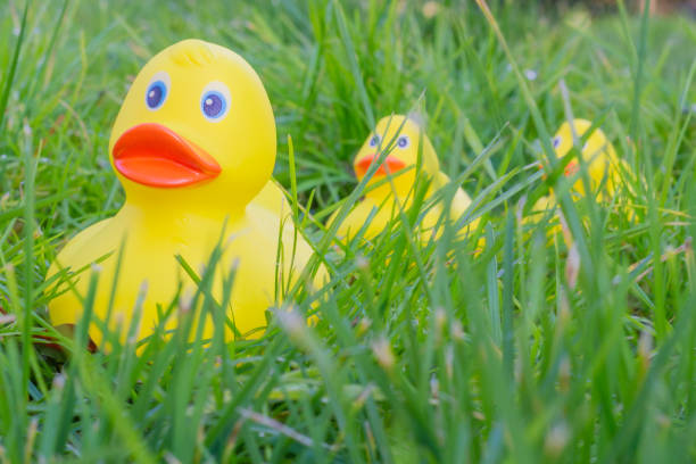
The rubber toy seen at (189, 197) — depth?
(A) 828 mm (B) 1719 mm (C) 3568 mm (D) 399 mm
(D) 399 mm
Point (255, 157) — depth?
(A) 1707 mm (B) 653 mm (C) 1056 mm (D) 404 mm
(D) 404 mm
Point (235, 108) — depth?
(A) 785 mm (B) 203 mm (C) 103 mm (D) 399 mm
(D) 399 mm
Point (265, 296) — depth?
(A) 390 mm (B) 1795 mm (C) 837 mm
(A) 390 mm
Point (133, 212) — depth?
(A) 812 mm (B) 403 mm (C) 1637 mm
(B) 403 mm
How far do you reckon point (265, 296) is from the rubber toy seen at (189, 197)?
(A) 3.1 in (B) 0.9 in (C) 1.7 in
(C) 1.7 in
